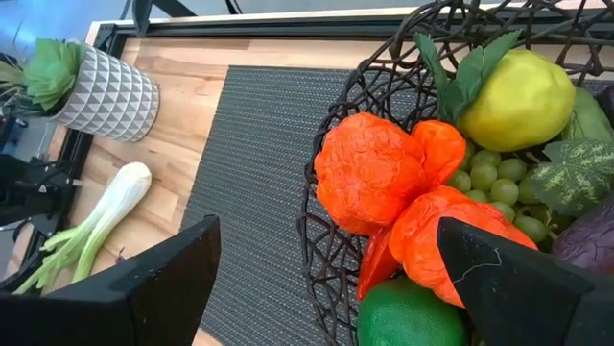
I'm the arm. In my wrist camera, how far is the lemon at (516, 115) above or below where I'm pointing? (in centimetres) I'd say 2.2 cm up.
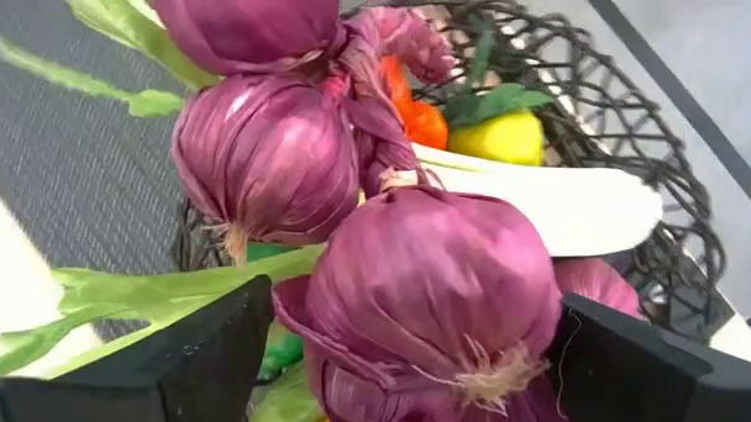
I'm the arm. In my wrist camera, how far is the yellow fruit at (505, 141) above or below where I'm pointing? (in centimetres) I'd say 1.7 cm up.
